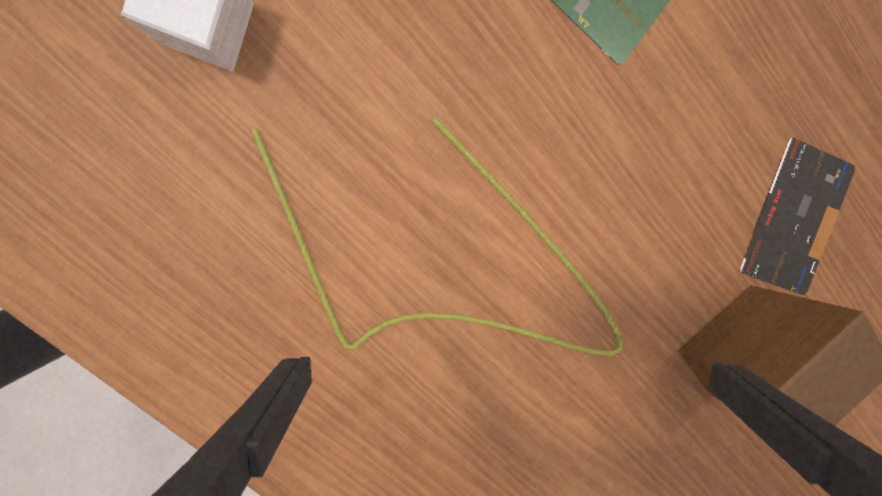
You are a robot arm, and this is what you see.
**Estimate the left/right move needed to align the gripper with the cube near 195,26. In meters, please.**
Left 0.112 m.

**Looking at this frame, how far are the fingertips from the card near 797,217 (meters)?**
0.256 m.

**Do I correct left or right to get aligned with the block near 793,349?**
Right.

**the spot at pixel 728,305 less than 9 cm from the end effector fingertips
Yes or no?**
No.

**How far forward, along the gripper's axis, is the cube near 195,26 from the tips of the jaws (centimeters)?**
8.3 cm.

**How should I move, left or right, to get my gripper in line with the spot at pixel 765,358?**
Right.

